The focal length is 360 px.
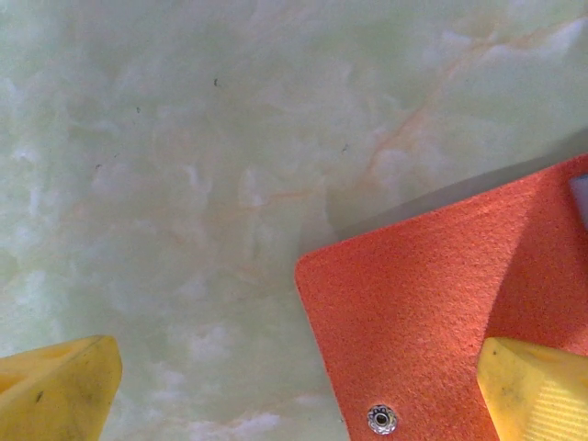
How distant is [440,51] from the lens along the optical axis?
9.1 cm

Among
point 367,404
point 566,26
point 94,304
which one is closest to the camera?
point 566,26

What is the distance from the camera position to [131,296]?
124 mm

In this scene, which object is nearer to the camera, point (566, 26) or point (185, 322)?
point (566, 26)

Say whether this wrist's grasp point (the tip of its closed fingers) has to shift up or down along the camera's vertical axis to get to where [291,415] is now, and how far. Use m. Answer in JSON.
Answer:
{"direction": "down", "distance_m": 0.032}

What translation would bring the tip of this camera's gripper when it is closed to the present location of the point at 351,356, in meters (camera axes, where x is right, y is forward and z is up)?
(0.015, 0.008, -0.009)

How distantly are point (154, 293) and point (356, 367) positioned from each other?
70 mm

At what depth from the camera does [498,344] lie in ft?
0.282

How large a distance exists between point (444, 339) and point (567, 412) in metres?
0.032

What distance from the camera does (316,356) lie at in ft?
0.357

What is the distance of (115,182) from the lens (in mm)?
121

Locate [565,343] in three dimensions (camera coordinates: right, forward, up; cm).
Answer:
(6.6, 8.7, -3.0)

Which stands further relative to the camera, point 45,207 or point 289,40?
point 45,207

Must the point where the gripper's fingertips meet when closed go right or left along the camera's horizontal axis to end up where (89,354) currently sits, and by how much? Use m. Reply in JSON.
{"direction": "left", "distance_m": 0.048}

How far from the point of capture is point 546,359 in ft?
0.249

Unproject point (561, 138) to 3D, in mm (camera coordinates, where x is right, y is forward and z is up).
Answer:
(64, 86, 20)

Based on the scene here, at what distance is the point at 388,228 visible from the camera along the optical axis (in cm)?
9.7

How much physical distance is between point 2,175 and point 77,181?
0.035 m

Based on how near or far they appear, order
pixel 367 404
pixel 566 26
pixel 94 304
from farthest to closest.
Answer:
pixel 94 304
pixel 367 404
pixel 566 26

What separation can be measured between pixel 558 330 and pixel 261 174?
3.41 inches

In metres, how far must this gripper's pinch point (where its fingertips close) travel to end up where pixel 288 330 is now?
0.016

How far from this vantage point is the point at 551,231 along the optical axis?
85 mm

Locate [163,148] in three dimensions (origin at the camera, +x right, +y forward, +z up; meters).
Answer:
(-0.042, 0.115, 0.023)

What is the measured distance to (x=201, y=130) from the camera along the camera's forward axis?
0.111 meters

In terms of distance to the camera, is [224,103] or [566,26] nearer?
[566,26]

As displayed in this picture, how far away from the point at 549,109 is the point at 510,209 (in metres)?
0.026
